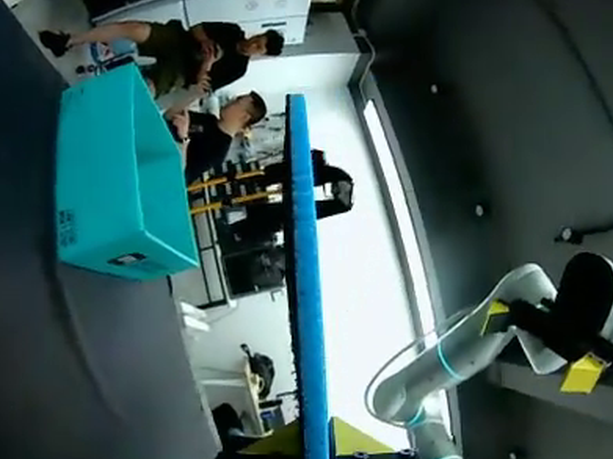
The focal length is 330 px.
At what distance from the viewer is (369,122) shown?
11.247 feet

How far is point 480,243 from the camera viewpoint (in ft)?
10.30

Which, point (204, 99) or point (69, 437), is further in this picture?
point (204, 99)

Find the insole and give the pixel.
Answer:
[309, 303]

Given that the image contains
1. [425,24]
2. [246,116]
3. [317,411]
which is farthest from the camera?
[425,24]

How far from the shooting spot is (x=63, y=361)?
30.4 centimetres

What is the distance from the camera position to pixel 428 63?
3.27 meters

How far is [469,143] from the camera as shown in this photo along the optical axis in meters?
3.00

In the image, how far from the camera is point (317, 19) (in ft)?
10.96

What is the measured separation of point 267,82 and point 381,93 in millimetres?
1274

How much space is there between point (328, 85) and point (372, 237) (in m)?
1.99

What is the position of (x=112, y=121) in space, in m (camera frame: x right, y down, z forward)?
(-0.278, -0.170, 0.405)

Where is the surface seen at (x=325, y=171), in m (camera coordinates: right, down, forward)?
(0.139, -0.446, 2.504)

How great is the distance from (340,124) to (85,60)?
2792 millimetres

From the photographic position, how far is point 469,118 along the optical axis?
290.8 cm

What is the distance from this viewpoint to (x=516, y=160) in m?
2.42

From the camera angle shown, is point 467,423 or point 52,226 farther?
point 467,423

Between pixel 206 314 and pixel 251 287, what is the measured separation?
61.4 cm
